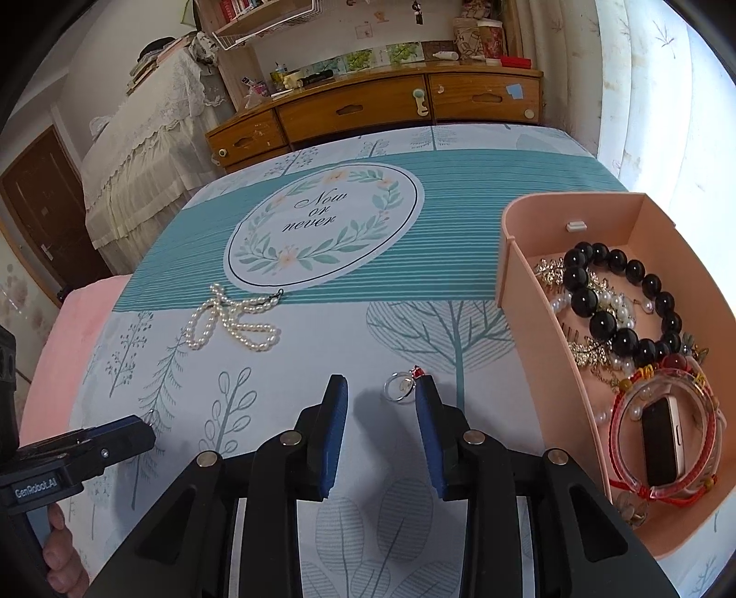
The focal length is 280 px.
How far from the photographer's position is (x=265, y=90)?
3.029 feet

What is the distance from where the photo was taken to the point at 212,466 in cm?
6.0

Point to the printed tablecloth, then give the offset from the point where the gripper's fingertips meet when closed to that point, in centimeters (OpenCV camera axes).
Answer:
(322,239), offset (-4.9, -9.9, 9.3)

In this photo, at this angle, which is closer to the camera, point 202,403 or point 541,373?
point 541,373

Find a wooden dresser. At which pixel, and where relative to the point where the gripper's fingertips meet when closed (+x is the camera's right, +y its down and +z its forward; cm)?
(368,110), offset (-4.0, -67.1, 57.7)

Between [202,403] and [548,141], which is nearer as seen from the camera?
[202,403]

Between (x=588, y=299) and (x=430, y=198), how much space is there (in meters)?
0.159

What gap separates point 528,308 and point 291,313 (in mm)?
141

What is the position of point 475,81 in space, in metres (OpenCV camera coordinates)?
(0.271, -0.666, 0.563)

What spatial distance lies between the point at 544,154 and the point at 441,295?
256 millimetres

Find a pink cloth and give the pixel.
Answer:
(69, 340)

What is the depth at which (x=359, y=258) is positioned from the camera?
19.8cm

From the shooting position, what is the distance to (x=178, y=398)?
0.158m

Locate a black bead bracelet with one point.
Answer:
(616, 299)

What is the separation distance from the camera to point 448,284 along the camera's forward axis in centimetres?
16.7

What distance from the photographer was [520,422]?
0.111 meters

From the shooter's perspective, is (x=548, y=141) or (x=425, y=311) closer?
(x=425, y=311)

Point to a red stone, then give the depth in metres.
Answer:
(401, 386), 0.135 metres

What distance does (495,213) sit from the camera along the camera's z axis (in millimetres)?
200

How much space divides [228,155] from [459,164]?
103.1cm

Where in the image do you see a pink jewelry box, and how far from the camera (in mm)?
(515, 294), 121 mm

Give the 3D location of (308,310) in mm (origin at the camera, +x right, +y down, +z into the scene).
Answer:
(-47, -3, 179)

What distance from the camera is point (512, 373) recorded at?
0.126m
